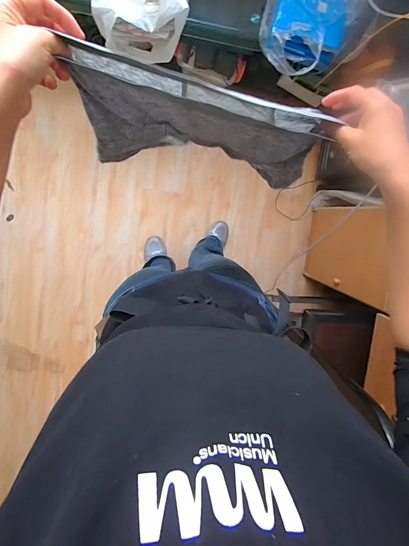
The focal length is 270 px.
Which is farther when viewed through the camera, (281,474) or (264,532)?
(281,474)

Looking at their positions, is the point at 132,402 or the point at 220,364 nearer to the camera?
the point at 132,402

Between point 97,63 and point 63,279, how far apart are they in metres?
1.156

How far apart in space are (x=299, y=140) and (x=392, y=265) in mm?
200

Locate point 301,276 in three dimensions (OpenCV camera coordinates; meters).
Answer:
(0.475, 0.000, 1.372)

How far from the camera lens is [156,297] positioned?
38.7 centimetres

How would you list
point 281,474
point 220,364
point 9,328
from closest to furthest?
point 281,474 → point 220,364 → point 9,328

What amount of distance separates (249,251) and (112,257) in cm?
65.2

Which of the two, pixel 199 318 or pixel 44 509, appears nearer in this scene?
pixel 44 509

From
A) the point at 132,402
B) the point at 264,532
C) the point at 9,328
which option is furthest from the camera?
the point at 9,328

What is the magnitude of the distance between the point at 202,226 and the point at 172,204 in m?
0.174

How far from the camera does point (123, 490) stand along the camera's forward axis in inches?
6.39

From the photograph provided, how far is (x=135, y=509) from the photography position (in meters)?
0.158

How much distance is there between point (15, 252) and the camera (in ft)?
3.874

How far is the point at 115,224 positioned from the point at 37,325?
1.953 feet

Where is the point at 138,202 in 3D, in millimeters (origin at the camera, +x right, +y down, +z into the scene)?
(-308, -332, 1210)

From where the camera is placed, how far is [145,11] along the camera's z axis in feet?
2.134

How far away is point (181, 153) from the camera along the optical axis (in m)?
1.165

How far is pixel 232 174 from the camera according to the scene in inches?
48.28

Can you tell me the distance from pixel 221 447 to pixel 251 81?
1.244 meters

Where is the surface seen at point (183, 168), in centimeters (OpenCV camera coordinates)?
(-10.0, -48.8, 119.2)

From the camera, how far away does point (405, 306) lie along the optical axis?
1.000 ft

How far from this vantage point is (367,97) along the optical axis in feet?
0.924
